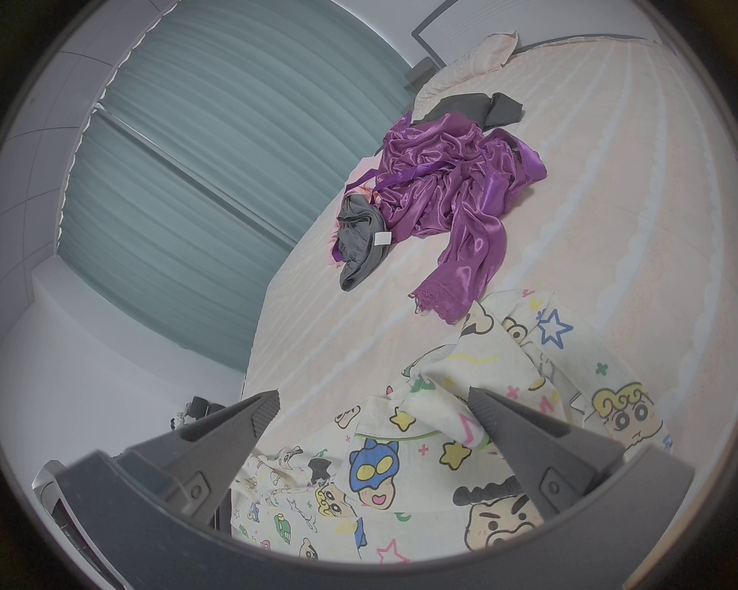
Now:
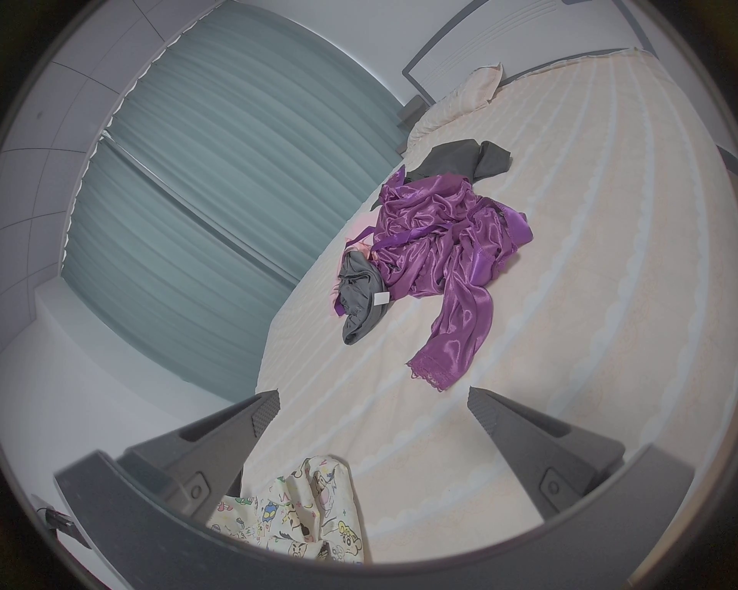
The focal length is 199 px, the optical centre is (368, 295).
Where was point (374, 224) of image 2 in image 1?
[376, 166]
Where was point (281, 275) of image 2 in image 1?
[279, 238]
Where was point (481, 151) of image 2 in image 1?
[492, 102]
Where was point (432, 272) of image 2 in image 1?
[439, 206]
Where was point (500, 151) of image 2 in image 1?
[511, 103]
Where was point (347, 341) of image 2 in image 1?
[345, 287]
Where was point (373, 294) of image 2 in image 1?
[374, 234]
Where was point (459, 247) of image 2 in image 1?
[469, 180]
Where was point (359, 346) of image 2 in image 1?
[357, 291]
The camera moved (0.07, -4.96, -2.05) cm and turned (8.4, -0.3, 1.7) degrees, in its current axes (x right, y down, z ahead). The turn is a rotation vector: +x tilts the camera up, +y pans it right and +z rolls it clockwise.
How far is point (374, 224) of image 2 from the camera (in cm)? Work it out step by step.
In image 1: (376, 166)
Lens distortion: too large to triangulate
Depth by eye ≈ 39.8 cm
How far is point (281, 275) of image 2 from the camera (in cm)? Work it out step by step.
In image 1: (279, 238)
Lens distortion: small
Without the rotation = (279, 238) rotated by (-8.4, 0.3, -1.7) degrees = (282, 271)
Disparity in y = 271 - 275 = -4 px, too small to triangulate
Depth by eye ≈ 149.4 cm
